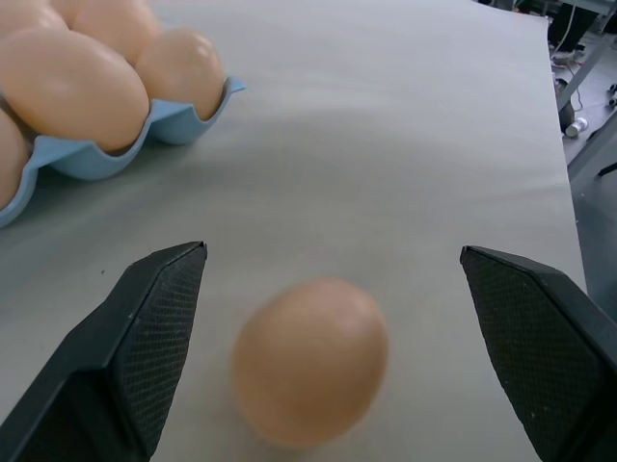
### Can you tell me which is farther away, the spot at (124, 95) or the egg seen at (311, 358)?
The spot at (124, 95).

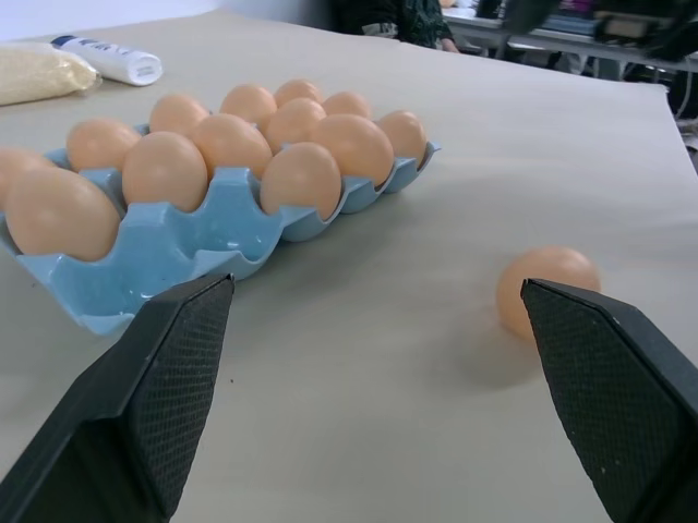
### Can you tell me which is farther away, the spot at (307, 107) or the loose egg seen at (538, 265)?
The spot at (307, 107).

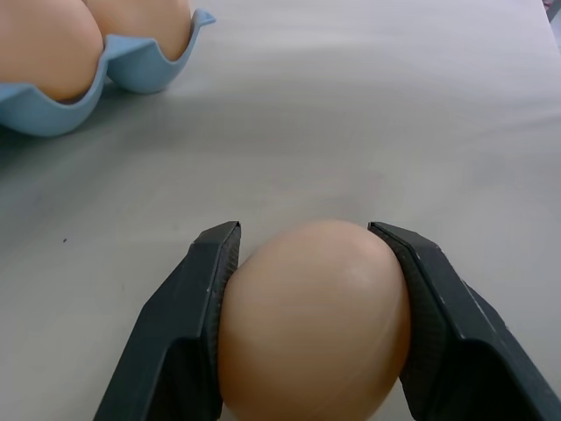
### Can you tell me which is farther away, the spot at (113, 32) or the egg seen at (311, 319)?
The spot at (113, 32).

